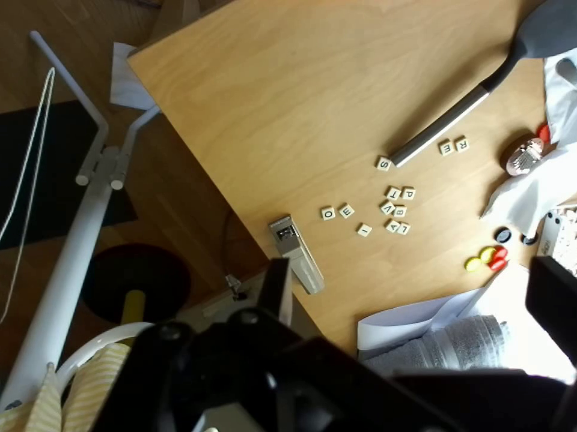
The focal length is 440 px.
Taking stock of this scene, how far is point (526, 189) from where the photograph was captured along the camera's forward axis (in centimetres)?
68.4

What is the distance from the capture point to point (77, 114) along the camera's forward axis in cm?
116.9

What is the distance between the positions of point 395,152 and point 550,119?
0.245 metres

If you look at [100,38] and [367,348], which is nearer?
[367,348]

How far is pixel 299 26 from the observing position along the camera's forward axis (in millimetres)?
506

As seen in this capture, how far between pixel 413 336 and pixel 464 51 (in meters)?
0.504

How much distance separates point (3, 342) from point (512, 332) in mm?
1528

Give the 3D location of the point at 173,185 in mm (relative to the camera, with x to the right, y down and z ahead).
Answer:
(-331, -88, 1316)

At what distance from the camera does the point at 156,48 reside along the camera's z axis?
49.1cm

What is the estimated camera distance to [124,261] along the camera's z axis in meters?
1.390

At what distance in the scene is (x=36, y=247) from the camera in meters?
1.344

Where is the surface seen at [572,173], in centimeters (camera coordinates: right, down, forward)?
(46.2, -6.9, 68.1)

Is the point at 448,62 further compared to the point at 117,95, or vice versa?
the point at 117,95

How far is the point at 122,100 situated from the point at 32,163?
0.313 metres

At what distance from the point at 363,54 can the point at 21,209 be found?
1.118 meters

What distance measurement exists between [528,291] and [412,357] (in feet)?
2.228

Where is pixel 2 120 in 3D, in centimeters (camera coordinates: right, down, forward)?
(-69.7, -23.5, 115.2)

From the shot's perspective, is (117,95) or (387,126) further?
(117,95)

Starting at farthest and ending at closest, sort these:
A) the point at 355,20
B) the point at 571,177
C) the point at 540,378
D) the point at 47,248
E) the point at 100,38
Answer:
the point at 47,248, the point at 100,38, the point at 571,177, the point at 355,20, the point at 540,378

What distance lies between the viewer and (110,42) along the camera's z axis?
1088mm

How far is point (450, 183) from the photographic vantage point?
662 millimetres

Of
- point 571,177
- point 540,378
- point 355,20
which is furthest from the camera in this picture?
point 571,177

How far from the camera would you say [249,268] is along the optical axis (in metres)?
1.512
